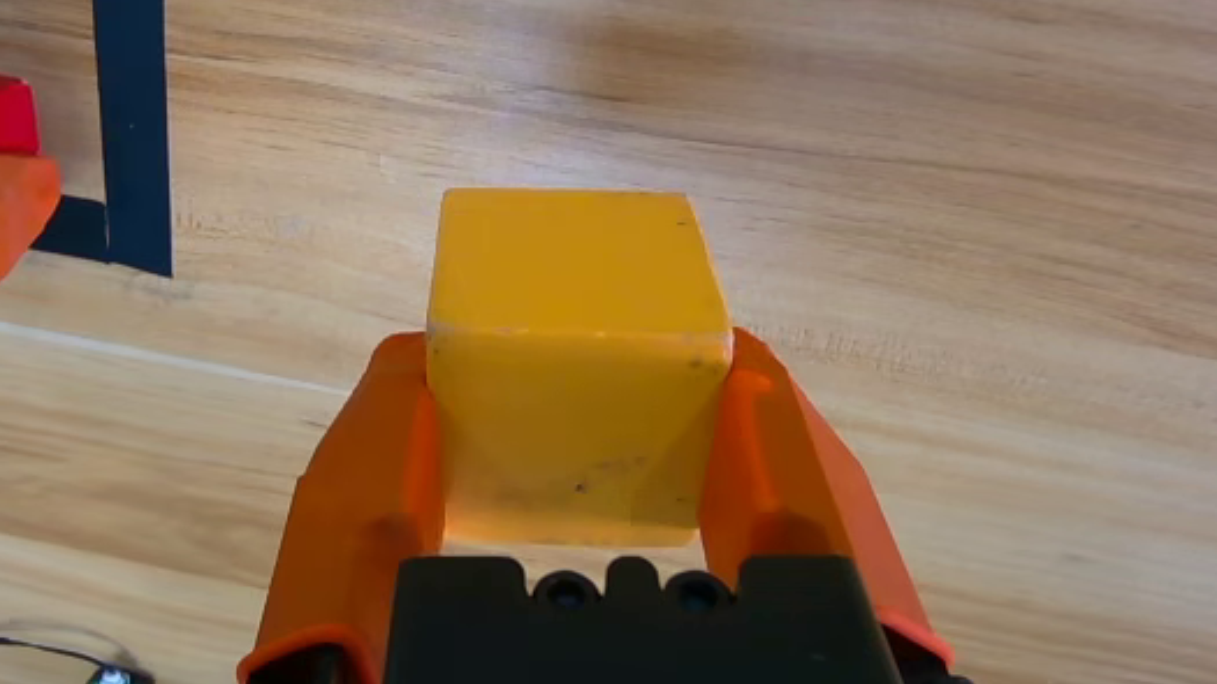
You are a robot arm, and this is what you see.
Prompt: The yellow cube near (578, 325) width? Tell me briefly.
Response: The yellow cube near (578, 325): about 41 millimeters.

